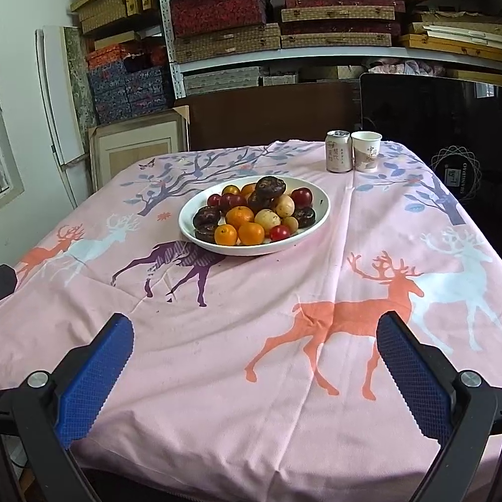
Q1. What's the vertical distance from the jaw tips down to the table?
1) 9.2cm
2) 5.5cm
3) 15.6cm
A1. 3

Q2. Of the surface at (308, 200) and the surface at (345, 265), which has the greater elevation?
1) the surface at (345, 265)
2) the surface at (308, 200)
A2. 2

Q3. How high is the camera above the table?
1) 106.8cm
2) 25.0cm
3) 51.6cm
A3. 2

